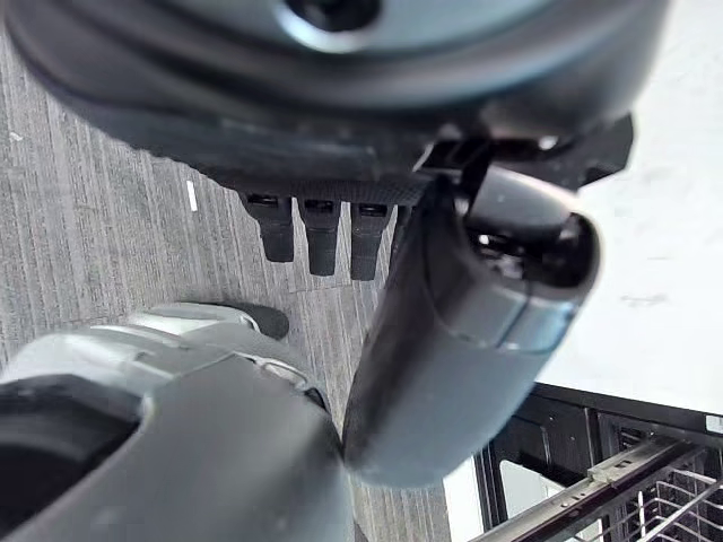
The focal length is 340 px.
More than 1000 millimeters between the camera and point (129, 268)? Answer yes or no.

No

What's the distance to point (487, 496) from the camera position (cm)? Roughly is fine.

About 66 centimeters from the camera.

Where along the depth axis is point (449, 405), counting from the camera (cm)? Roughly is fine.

About 6 centimeters.

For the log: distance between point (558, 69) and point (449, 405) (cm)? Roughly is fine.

Best guess: 5 centimeters.

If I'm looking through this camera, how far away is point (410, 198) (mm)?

I'd estimate 84 millimeters.

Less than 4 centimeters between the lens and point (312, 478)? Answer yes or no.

No

